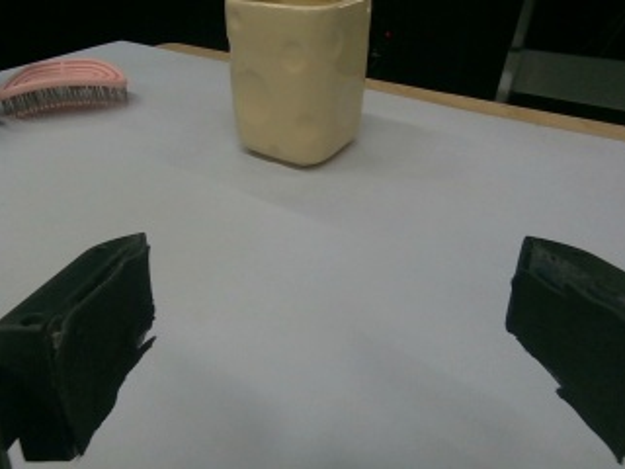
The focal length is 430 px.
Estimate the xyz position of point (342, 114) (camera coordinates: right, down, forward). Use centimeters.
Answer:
(2.1, -8.8, 31.1)

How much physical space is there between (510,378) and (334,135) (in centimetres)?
19.9

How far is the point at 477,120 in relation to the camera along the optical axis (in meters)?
0.405

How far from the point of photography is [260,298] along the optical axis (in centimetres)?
21.3

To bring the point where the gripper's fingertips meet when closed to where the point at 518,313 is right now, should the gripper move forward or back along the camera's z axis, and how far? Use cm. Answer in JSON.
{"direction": "back", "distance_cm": 2.3}

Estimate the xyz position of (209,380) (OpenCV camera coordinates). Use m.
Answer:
(-0.043, 0.061, 0.175)

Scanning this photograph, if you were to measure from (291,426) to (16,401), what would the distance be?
0.379ft

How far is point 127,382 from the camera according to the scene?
0.173m

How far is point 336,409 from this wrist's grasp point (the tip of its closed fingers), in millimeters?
82

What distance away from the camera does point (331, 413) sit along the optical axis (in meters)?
0.166

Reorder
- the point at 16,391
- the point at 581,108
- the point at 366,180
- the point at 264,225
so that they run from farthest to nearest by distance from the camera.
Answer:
the point at 581,108
the point at 366,180
the point at 264,225
the point at 16,391

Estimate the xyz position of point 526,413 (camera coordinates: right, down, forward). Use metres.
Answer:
(0.083, 0.069, 0.169)

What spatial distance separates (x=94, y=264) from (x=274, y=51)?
0.232 meters

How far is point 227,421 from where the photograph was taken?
0.529 ft

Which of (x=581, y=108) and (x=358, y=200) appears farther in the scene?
(x=581, y=108)

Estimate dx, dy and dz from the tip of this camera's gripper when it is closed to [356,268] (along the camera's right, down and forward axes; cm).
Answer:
(2.2, 1.0, 12.1)

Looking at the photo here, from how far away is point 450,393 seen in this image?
0.574 ft

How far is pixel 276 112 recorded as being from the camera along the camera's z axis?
0.971 ft

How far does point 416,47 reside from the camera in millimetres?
1705

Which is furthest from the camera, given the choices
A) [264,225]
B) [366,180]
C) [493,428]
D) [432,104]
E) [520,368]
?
[432,104]

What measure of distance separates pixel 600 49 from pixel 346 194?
63.09 inches

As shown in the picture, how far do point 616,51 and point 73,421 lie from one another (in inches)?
71.75

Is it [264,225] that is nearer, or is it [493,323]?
[493,323]

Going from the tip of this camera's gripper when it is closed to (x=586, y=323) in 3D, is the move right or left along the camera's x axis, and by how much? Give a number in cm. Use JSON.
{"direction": "right", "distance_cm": 4.4}

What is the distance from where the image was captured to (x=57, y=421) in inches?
2.49

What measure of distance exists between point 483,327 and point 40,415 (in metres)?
0.186
